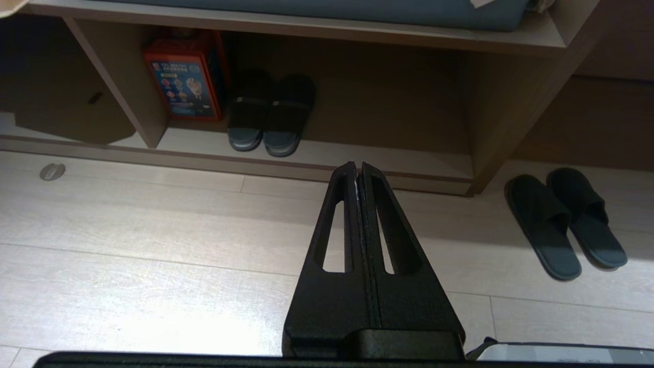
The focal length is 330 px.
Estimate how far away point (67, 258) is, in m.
0.73
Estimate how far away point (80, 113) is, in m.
0.86
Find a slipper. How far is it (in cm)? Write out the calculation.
Pixel: (568, 183)
Edge pixels: (562, 168), (615, 268)
Apparent size = √((615 - 562)² + (268 - 168)²) = 113 px
True size ≈ 26.7 cm
Distance from the camera = focal length × true size / apparent size = 330 × 26.7 / 113 = 78.0 cm
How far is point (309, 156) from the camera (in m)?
0.81
